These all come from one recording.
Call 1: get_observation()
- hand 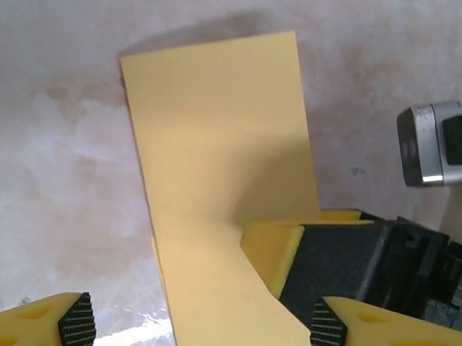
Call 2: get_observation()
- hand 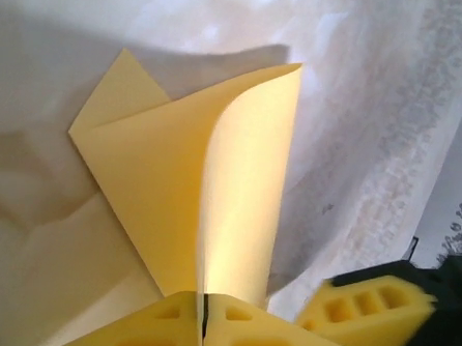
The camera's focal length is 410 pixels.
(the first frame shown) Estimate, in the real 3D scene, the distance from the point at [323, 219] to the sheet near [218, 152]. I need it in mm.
My estimate is 72 millimetres.
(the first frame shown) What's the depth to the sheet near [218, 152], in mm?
It's roughly 222 millimetres from the lens.
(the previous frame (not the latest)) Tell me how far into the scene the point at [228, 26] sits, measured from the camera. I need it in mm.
It's 243 millimetres away.
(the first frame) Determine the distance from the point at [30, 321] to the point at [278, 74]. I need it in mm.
Estimated: 187 millimetres.
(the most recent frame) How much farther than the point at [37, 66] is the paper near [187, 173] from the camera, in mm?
Approximately 34 millimetres.
